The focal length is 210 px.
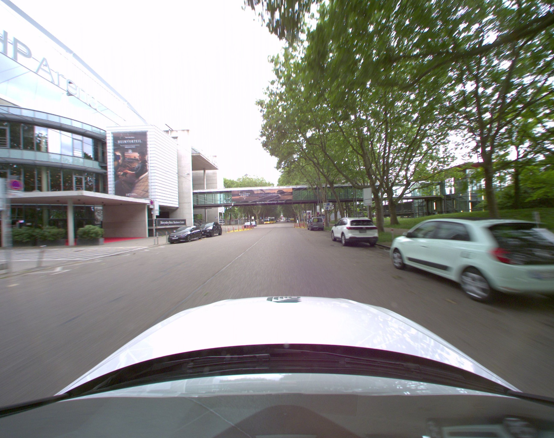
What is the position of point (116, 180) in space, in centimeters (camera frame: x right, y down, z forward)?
(-2148, -477, 2714)

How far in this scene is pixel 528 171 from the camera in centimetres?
2259

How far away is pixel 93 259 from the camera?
37.7ft

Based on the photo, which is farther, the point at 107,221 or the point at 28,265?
the point at 107,221

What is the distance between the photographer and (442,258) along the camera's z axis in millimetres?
4599

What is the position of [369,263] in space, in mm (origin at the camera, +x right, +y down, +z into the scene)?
(3059, 1549, 7190)

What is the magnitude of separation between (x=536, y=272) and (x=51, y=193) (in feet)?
89.3

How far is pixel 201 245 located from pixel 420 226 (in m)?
13.3

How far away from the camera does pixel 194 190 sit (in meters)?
41.0

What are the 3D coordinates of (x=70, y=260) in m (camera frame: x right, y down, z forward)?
(-11.25, 2.23, 11.07)

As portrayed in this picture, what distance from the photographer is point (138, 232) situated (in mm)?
26111

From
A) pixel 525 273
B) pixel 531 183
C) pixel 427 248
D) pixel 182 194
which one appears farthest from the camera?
pixel 182 194

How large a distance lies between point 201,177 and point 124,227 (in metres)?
26.1

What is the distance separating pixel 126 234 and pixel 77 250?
11462mm

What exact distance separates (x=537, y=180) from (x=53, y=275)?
35026 mm

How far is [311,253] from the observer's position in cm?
951

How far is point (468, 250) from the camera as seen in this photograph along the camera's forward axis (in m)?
3.99

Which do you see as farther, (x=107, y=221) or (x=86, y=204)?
(x=107, y=221)

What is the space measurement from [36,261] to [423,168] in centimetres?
3976

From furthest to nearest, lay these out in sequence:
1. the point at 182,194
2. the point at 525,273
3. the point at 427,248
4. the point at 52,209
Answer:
the point at 182,194, the point at 52,209, the point at 427,248, the point at 525,273

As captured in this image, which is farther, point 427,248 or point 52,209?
point 52,209

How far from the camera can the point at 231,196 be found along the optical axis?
41022 mm

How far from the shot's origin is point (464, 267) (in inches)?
162
